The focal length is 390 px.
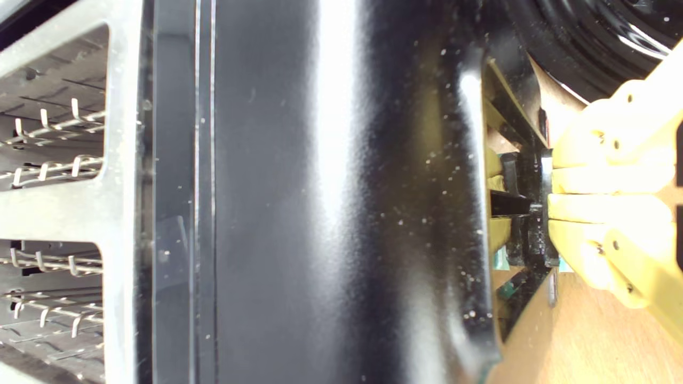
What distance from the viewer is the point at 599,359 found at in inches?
8.96

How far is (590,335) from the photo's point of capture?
9.06 inches

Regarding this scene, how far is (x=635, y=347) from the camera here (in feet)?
0.720

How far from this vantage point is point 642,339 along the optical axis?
0.716 ft

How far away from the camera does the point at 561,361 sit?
0.774ft

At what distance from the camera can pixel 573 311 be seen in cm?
23.5
